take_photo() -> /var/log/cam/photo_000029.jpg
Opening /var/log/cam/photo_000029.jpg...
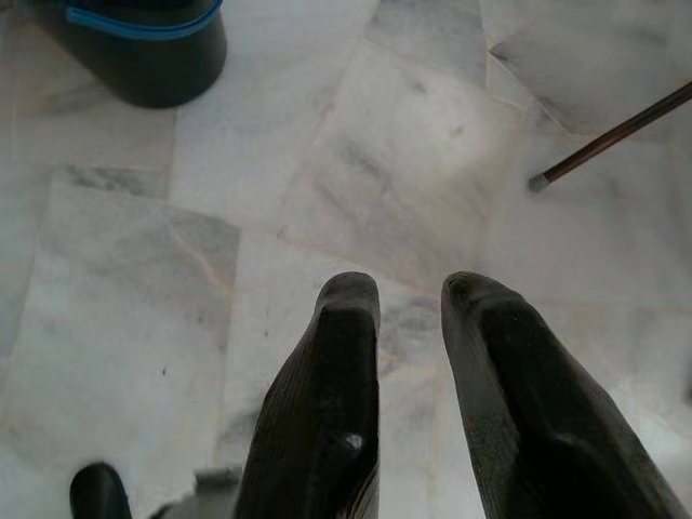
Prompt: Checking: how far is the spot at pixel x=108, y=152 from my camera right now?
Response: 28.9 in

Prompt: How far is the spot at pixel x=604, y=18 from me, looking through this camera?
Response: 33.0 in

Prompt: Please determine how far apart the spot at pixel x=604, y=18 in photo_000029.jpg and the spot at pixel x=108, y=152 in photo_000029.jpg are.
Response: 37.4 in

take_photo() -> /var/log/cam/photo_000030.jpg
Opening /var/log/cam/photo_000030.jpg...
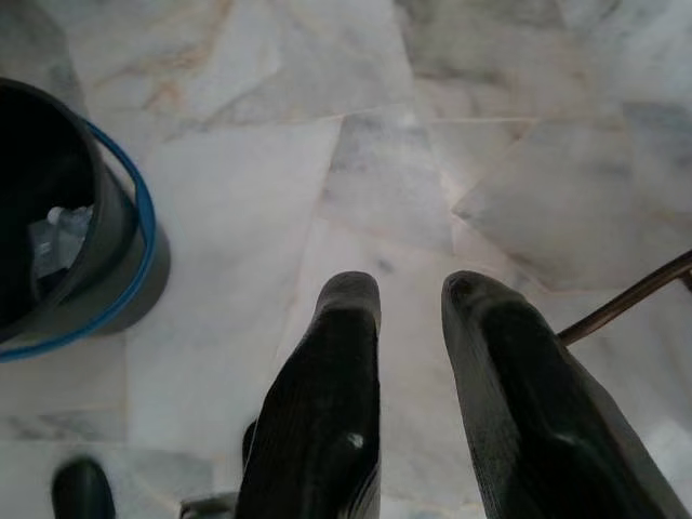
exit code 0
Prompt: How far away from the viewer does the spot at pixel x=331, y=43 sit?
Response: 31.1 in

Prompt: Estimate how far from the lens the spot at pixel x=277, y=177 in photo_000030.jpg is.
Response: 28.9 in

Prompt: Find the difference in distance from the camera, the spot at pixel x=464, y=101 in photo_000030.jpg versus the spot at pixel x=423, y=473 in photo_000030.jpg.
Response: 5.4 in

